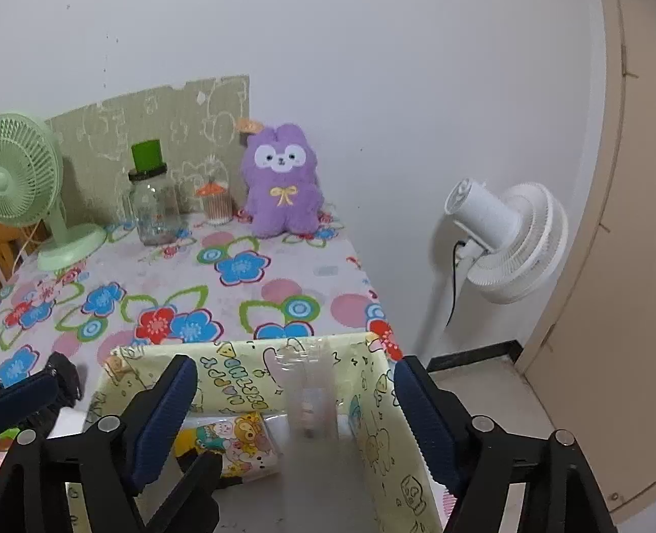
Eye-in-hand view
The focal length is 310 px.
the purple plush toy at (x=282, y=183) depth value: 511 millimetres.
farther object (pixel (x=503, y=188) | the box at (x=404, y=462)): Pixel (x=503, y=188).
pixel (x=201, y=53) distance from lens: 457 millimetres.
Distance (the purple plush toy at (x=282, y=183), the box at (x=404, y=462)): 459 millimetres.
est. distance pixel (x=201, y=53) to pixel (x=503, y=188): 789 millimetres.
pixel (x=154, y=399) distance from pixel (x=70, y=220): 753 millimetres.
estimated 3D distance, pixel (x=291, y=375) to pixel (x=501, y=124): 774 millimetres.
